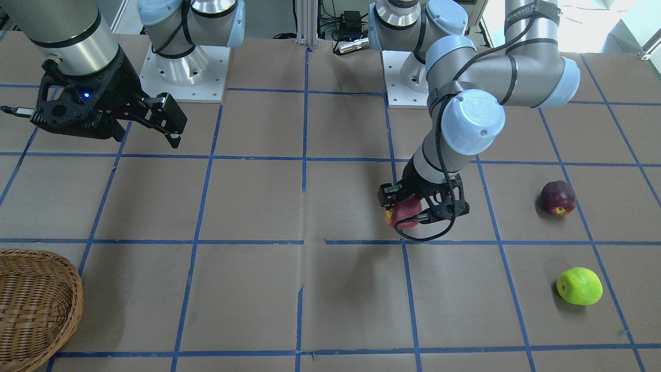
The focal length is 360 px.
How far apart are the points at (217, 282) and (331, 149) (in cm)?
44.9
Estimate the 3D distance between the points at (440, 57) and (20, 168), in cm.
103.4
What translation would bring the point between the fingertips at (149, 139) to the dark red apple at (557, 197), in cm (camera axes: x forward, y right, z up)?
29.7, 83.9, -10.0
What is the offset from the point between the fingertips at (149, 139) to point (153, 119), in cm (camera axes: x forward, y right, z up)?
-6.4, 3.9, 1.9
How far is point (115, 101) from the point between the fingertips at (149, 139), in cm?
13.0
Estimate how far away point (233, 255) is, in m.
0.83
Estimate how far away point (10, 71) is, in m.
1.08
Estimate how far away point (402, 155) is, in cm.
99.0
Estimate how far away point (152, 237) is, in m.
0.84
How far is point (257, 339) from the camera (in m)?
0.74
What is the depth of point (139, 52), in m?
1.15
